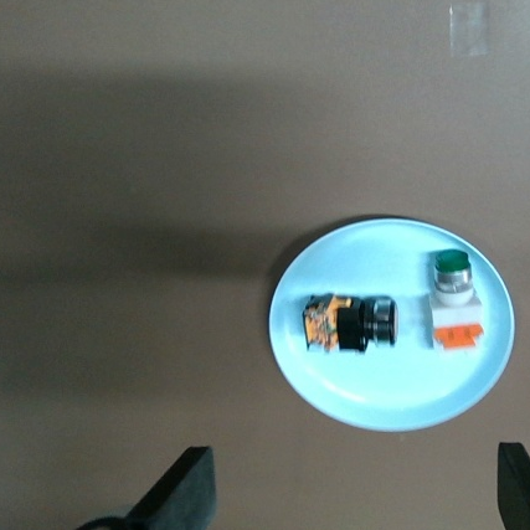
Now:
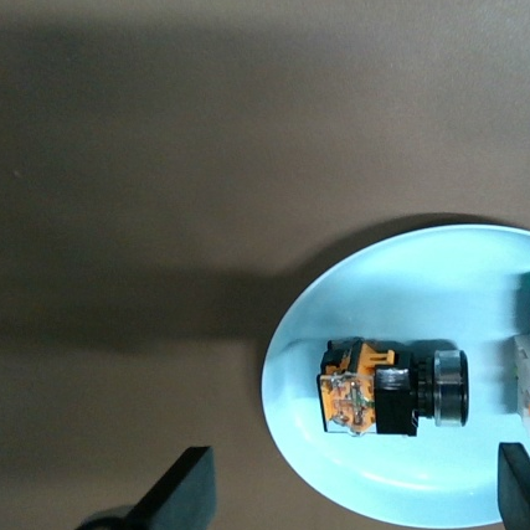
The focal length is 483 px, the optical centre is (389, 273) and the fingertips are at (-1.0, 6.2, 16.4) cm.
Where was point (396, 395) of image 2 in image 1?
[350, 326]
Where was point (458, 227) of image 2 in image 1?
[386, 220]
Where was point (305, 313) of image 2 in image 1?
[296, 274]
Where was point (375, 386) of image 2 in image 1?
[337, 320]
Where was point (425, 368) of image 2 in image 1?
[368, 309]
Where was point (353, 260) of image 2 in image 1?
[325, 238]
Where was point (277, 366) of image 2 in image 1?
[279, 308]
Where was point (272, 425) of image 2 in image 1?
[274, 346]
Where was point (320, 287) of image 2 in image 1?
[305, 256]
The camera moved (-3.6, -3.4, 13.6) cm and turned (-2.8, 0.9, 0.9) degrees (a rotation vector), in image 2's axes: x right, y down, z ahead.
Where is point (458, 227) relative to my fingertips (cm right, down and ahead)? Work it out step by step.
In image 1: (386, 220)
Lens distortion: small
With the camera's turn undone = (386, 220) rotated by (2.8, -0.9, -0.9) degrees = (377, 196)
Parallax in x = 377 - 458 = -81 px
Pixels from centre = 377 - 389 = -12 px
Depth = (focal length * move right - pixels from centre * move ahead) / parallax = (483 * (-3.6) - (-12) * 13.6) / (-81) = (-1738.8 - (-163.2)) / (-81) = -1575.6 / (-81) = 19.5 cm
Right of the camera = (x - centre x) * depth / focal length = (458 - 389) * 19.5 / 483 = 2.8 cm
Down from the camera = (y - centre y) * depth / focal length = (227 - 273) * 19.5 / 483 = -1.9 cm
From the fingertips = (right, down, depth) - fingertips = (2.8, -1.9, 19.5) - (-1.0, 6.2, 16.4) = (3.8, -8.1, 3.1) cm
If I closed now, would that point be between the fingertips? no
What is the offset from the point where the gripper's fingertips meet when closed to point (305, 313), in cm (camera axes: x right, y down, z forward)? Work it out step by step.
In image 1: (296, 274)
Lens distortion: small
With the camera's turn undone = (296, 274) rotated by (2.8, -0.9, -0.9) degrees = (288, 252)
Parallax in y = 252 - 313 = -61 px
Pixels from centre = 252 - 273 = -21 px
Depth = (focal length * move down - pixels from centre * move ahead) / parallax = (483 * (-3.4) - (-21) * 13.6) / (-61) = (-1642.2 - (-285.6)) / (-61) = -1356.6 / (-61) = 22.2 cm
Right of the camera = (x - centre x) * depth / focal length = (305 - 389) * 22.2 / 483 = -3.9 cm
Down from the camera = (y - centre y) * depth / focal length = (313 - 273) * 22.2 / 483 = 1.8 cm
From the fingertips = (right, down, depth) - fingertips = (-3.9, 1.8, 22.2) - (-1.0, 6.2, 16.4) = (-2.9, -4.4, 5.8) cm
If I closed now, would that point be between the fingertips? no
